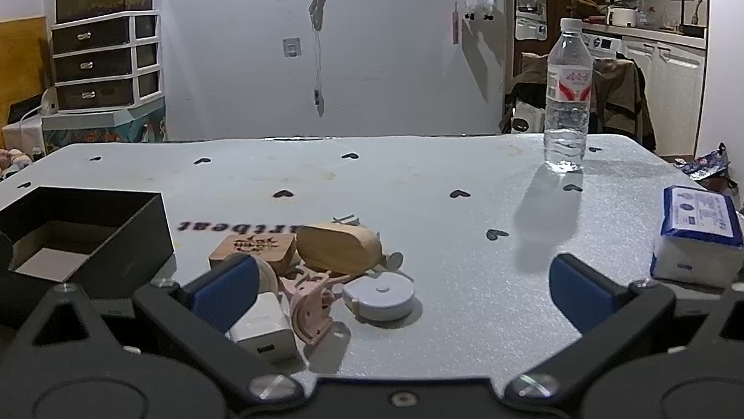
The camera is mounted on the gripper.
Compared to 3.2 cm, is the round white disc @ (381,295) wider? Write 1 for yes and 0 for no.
1
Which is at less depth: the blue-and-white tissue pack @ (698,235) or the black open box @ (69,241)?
blue-and-white tissue pack
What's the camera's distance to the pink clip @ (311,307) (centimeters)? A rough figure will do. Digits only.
31
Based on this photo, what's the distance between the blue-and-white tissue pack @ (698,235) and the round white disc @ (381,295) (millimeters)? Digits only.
281
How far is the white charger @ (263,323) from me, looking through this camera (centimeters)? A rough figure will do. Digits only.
29
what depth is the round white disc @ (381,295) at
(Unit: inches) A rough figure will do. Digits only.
13
